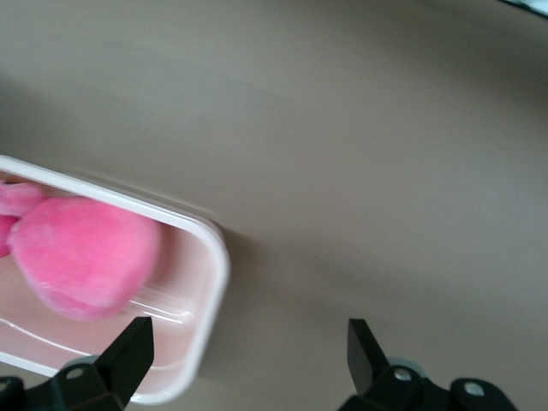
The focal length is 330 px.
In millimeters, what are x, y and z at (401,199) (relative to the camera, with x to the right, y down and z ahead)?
(191, -12, 506)

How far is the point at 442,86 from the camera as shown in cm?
48.6

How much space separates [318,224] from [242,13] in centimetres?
33.0

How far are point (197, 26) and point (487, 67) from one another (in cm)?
42.9

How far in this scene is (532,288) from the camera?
520 mm

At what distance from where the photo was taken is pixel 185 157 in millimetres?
500

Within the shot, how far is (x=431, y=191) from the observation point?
1.653ft

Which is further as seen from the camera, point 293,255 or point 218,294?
point 293,255

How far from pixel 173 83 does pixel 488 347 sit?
25.43 inches

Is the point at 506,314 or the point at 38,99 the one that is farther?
the point at 506,314

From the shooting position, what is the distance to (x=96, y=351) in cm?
45.2

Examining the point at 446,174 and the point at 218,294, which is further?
the point at 446,174

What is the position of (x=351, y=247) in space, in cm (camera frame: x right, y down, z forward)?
(11.7, 6.2, 51.5)

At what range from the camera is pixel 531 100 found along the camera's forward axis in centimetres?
48.7

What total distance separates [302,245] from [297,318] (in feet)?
0.392

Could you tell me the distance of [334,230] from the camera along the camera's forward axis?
51.2cm

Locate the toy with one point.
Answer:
[86,266]

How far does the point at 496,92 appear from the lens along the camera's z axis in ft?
1.594
